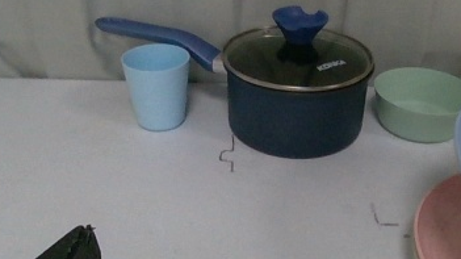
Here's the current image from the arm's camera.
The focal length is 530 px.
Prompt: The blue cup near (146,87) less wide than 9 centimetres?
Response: yep

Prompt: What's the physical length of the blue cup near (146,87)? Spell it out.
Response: ten centimetres

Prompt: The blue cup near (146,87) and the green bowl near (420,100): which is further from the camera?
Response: the green bowl

